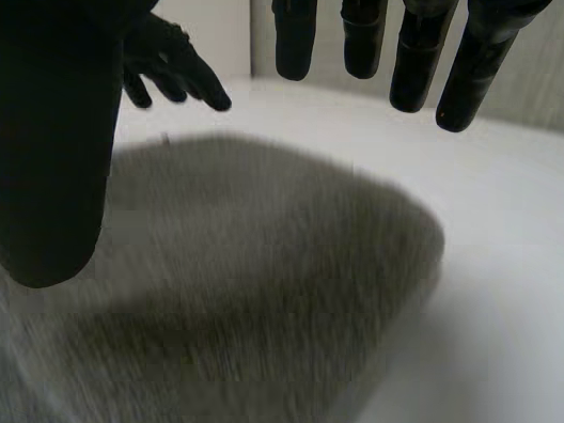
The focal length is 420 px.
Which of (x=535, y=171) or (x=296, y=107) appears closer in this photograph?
(x=535, y=171)

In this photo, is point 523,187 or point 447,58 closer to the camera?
point 523,187

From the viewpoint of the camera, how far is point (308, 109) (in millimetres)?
680

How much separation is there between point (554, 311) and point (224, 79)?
2.473 feet

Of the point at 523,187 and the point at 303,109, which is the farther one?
the point at 303,109

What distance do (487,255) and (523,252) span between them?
1.22 inches

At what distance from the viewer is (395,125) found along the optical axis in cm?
61.3

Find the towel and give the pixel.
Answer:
(231, 281)

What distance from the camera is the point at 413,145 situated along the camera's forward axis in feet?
1.773

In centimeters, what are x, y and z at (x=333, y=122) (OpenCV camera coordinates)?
(7.6, -13.1, 62.5)

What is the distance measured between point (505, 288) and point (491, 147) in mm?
289

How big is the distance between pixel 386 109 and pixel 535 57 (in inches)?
8.38

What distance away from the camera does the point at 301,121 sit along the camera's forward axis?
0.628m

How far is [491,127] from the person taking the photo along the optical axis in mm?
598

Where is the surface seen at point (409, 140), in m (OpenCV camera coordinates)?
(0.169, -0.094, 0.560)

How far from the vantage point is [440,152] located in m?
0.522

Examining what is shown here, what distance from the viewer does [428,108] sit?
68.0cm

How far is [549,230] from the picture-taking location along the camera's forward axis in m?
0.364
